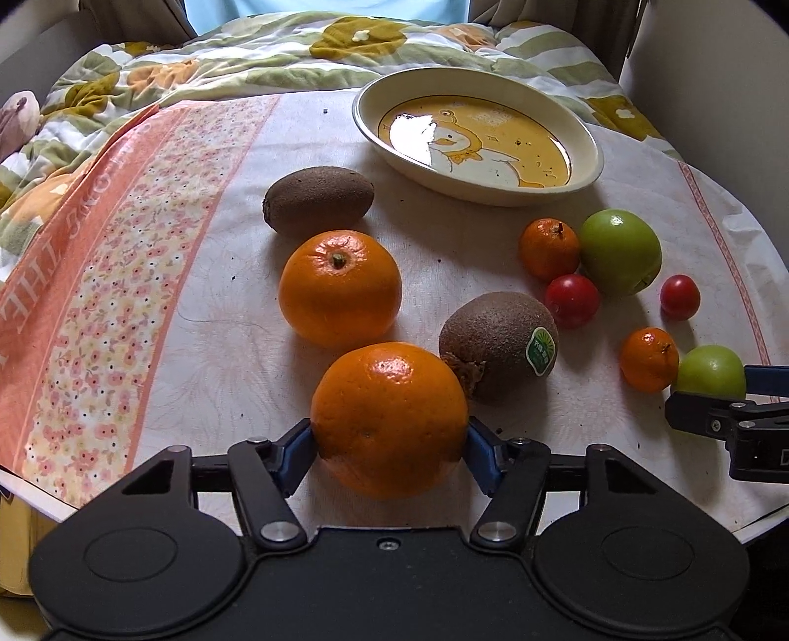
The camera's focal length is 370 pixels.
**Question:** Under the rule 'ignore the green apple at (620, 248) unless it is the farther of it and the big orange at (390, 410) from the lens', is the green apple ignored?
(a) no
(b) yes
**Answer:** (a) no

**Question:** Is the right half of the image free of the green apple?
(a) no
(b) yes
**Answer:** (a) no

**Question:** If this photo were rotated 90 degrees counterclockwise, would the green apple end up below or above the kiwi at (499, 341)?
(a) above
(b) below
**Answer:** (a) above

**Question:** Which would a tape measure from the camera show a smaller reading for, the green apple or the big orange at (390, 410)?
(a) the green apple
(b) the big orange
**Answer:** (b) the big orange

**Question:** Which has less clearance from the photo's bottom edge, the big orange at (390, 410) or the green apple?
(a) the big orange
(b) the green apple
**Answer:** (a) the big orange

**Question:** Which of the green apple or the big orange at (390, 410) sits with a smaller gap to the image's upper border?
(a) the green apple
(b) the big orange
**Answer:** (a) the green apple

